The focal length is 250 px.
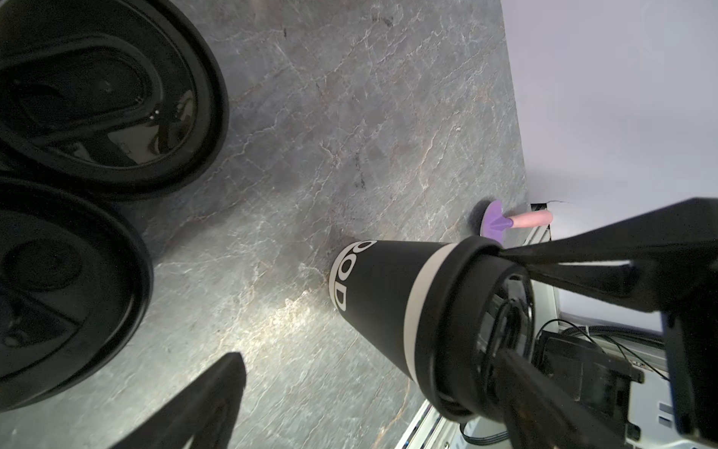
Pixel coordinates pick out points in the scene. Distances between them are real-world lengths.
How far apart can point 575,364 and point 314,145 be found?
1.073 feet

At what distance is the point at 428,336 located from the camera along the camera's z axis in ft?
0.36

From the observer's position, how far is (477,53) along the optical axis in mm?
332

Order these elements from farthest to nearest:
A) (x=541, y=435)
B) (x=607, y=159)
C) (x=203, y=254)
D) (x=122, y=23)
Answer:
(x=607, y=159)
(x=203, y=254)
(x=122, y=23)
(x=541, y=435)

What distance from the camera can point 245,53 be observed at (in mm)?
162

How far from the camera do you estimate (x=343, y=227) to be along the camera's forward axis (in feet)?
0.70

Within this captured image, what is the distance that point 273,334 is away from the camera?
181 millimetres

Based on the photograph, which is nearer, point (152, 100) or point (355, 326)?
point (152, 100)

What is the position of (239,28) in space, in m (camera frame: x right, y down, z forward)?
(-0.074, -0.114, 0.160)

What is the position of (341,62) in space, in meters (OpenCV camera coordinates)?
(-0.014, -0.122, 0.206)

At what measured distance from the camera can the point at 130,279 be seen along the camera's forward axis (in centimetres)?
11.8

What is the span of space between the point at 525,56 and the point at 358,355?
0.46 m

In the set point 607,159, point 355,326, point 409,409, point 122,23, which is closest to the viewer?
point 122,23

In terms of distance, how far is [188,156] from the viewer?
0.12 m

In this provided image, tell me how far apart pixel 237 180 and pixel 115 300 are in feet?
0.27

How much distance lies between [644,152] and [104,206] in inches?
23.45

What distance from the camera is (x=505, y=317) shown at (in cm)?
12.2

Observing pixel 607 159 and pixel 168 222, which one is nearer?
pixel 168 222

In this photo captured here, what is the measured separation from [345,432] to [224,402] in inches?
7.20

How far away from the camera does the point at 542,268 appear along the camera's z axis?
0.14 meters

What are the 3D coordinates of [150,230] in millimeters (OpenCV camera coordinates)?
(-110, 3, 138)

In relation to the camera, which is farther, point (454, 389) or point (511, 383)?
point (454, 389)

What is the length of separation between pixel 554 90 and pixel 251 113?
1.476ft
